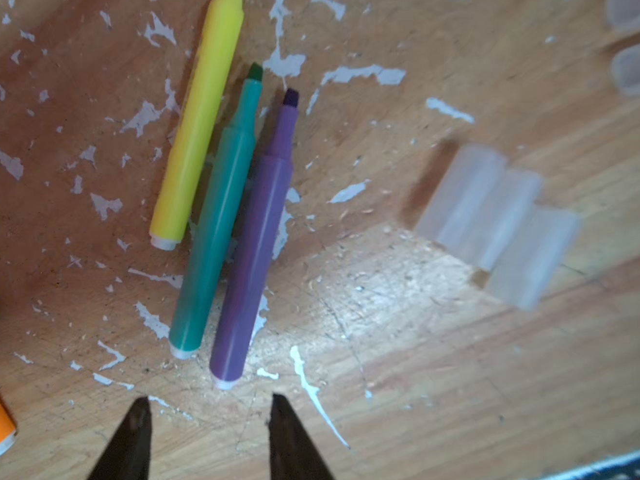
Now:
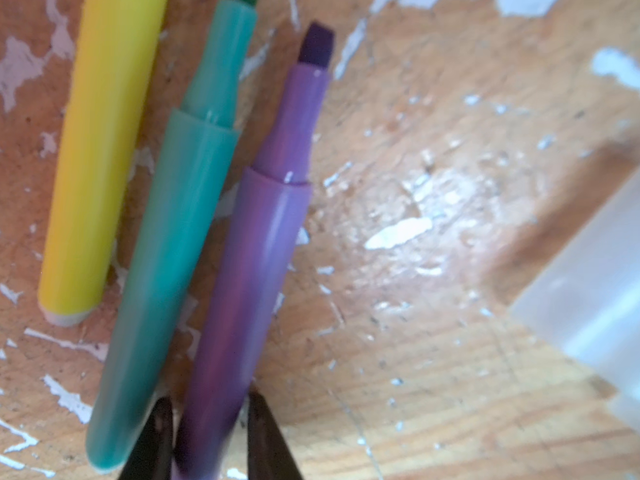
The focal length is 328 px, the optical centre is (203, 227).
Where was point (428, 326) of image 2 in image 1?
[373, 249]
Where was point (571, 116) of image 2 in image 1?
[423, 128]
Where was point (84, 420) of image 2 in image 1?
[160, 335]
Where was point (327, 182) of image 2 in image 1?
[307, 166]
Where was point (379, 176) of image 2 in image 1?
[334, 162]
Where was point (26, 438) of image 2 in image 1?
[117, 355]
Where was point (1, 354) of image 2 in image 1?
[110, 288]
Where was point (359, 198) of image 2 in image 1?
[324, 174]
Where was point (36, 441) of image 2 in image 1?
[123, 358]
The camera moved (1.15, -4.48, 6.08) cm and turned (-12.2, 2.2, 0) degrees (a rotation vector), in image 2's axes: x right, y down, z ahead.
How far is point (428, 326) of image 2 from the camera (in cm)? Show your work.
Same point in image 1: (373, 249)
Lens distortion: small
With the camera's turn undone = (373, 249) rotated by (12.2, -2.2, 0) degrees = (359, 179)
Disparity in y = 179 - 326 = -147 px
Pixels from centre = 179 - 227 = -48 px
Depth = (focal length · move down - pixels from centre · move ahead) / disparity = (328 · (-4.48) - (-48) · 6.08) / (-147) = (-1469.44 - (-291.84)) / (-147) = -1177.6 / (-147) = 8.0 cm
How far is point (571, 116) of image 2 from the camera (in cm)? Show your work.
Same point in image 1: (423, 128)
Lens distortion: small, but non-square pixels can throw off triangulation
Depth by eye ≈ 6.4 cm
